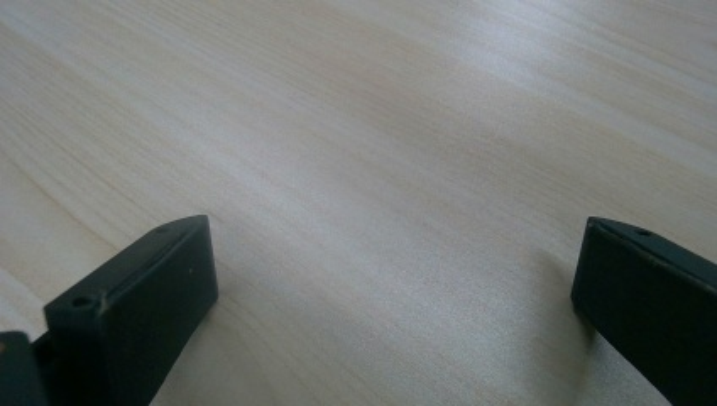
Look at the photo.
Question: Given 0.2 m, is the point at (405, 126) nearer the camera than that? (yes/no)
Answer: yes

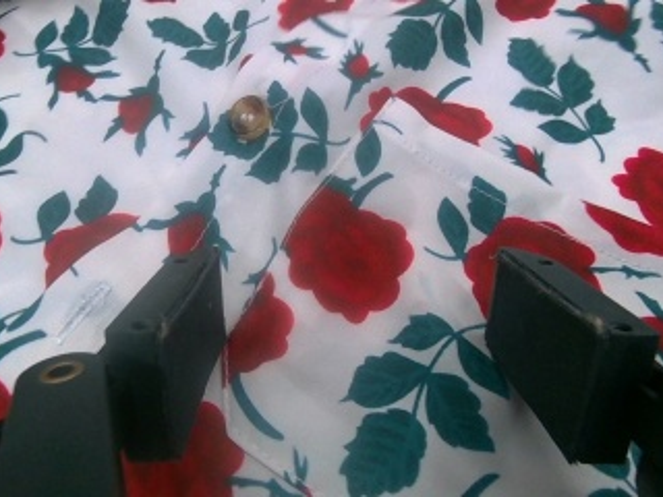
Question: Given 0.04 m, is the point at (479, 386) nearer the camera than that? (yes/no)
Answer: no

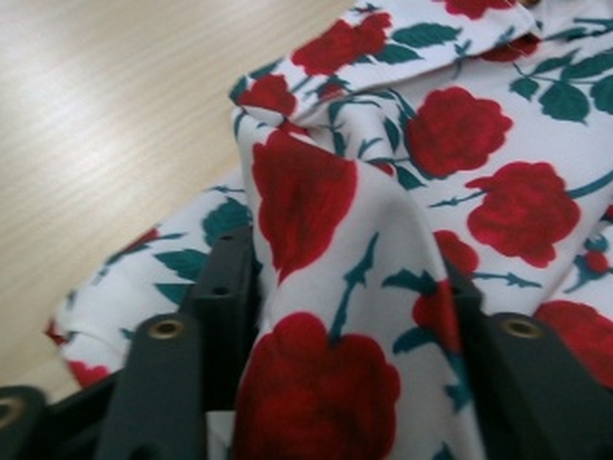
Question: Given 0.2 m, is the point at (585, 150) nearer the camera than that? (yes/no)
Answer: yes

